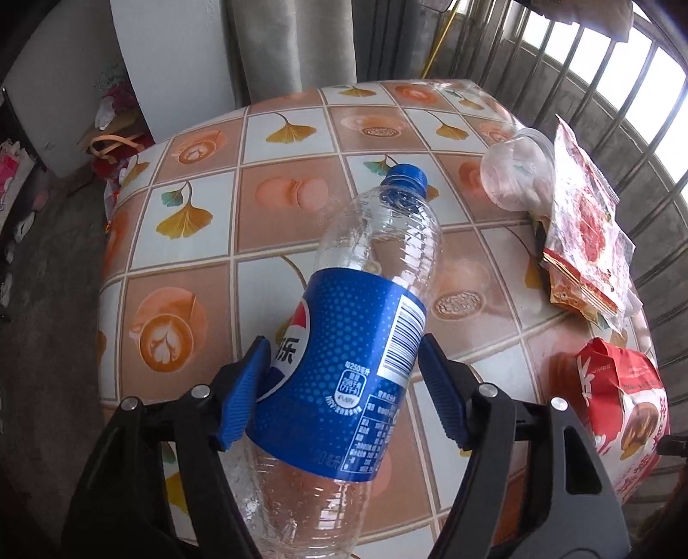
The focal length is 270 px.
Can you tell how far the spot at <178, 189> is from the camera in cm? Number only.
20.1

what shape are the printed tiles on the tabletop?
The printed tiles are square.

Report the point-to-point distance between the blue-labelled plastic bottle at <356, 336> and the spot at <360, 203>. (Unit: cm) Number only.
6.7

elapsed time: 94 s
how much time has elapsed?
94 s have elapsed.

Let me check the distance from the point at <206, 240> to the spot at <151, 117>. (Unit: cm) Number only.
71.9

Would the point at <206, 240> be farther from the viewpoint than the blue-labelled plastic bottle at <356, 336>?
Yes.

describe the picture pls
A black two-fingered gripper with blue pads is at an empty clear bottle over a tile-patterned surface, with a plastic cup and used food packaging off to the right.

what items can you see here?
I can see a plastic bottle, a clear plastic cup, some crumpled packaging, a patterned tabletop and metal bars.

